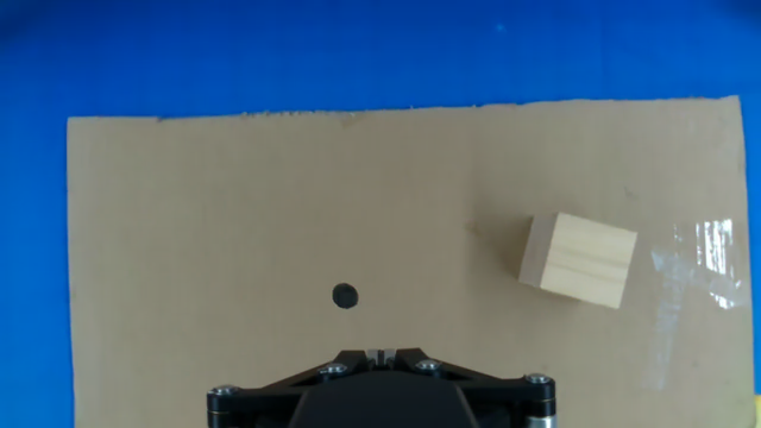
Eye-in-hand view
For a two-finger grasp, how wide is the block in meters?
0.077
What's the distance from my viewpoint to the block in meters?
0.399
